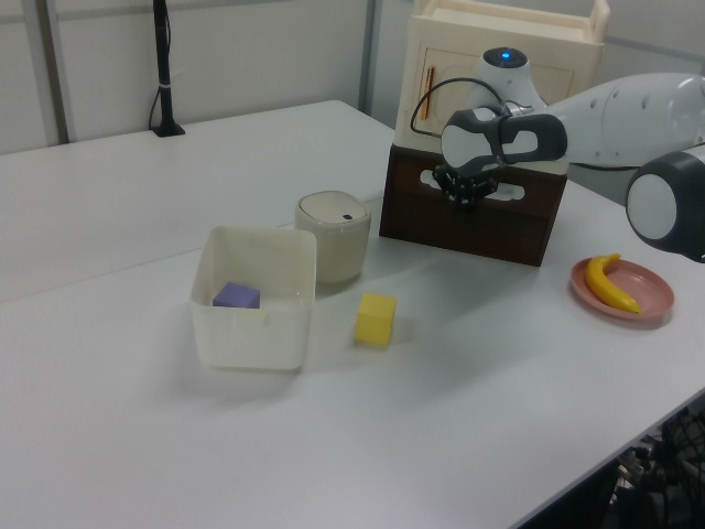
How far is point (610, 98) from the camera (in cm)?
79.3
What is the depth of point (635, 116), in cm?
75.2
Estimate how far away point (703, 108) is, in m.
0.707
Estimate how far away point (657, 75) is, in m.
0.764
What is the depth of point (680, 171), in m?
0.659
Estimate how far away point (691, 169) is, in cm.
65.6
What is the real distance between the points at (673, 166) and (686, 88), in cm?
10.9
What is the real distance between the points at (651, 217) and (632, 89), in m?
0.179
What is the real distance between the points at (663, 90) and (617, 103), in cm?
5.9
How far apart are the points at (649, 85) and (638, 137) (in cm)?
5.8
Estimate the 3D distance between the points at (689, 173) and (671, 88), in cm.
12.3
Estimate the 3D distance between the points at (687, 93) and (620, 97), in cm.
8.1
